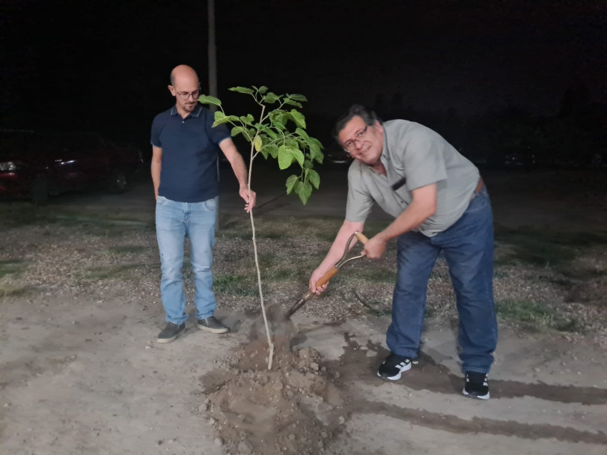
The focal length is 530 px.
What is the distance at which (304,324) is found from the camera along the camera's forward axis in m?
4.21

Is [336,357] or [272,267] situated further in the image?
[272,267]

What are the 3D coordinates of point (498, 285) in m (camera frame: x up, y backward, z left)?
(-0.57, -5.21, -1.92)

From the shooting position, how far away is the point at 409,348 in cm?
341

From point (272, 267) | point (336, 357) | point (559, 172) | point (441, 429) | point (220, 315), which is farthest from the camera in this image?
point (559, 172)

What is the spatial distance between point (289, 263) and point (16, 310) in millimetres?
2744

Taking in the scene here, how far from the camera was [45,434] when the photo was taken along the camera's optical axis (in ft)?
8.85

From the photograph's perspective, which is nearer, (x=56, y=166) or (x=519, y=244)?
(x=519, y=244)

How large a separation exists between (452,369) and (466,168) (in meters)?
1.36

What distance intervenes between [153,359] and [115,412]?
0.65 m

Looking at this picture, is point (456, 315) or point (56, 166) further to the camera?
point (56, 166)

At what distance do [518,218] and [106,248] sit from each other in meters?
7.03

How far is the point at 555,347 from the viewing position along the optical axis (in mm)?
3793

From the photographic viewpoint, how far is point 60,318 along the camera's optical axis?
13.9ft

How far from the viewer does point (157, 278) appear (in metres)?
5.32

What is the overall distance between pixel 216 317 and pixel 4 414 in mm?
1743

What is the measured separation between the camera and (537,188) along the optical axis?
14.7 metres

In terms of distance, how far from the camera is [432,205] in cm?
273

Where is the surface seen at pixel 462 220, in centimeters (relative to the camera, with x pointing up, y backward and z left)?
(4, -300, -90)

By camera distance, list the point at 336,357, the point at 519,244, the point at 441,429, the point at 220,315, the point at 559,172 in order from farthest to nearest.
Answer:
the point at 559,172 → the point at 519,244 → the point at 220,315 → the point at 336,357 → the point at 441,429

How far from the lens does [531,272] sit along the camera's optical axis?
18.7 ft

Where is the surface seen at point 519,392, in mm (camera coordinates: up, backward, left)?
(-992, -3193, -1300)

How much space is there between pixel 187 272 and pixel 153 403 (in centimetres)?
263
